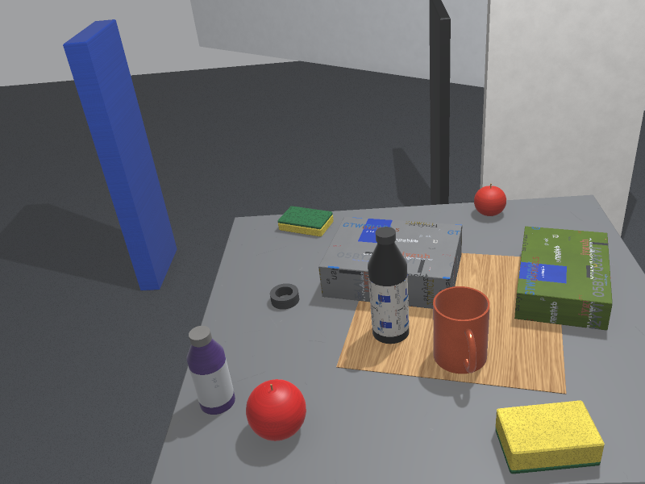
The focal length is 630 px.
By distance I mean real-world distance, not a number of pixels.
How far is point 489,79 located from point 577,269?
137.3cm

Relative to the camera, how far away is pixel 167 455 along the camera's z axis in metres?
0.871

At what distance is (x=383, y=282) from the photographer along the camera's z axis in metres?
0.949

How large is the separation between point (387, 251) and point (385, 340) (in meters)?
0.162

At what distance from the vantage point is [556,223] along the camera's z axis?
4.149ft

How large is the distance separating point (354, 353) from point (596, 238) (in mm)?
480

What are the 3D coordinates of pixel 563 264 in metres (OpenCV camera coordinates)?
(0.402, 0.038, 1.054)

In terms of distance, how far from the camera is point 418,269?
1.061m

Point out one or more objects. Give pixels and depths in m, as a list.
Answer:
- box (564, 278): 1.023 m
- sponge (548, 437): 0.785 m

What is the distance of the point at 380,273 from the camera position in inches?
37.16

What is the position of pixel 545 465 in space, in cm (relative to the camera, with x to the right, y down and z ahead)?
(27.7, 27.8, 78.6)

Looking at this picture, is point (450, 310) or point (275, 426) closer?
point (275, 426)

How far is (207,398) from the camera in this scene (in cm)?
90.8

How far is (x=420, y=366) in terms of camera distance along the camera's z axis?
0.964m

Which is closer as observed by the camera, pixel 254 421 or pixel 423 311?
pixel 254 421

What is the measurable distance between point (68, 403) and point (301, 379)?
156.8 cm

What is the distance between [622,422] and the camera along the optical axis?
84.3 centimetres

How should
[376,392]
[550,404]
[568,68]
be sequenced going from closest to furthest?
[550,404] < [376,392] < [568,68]
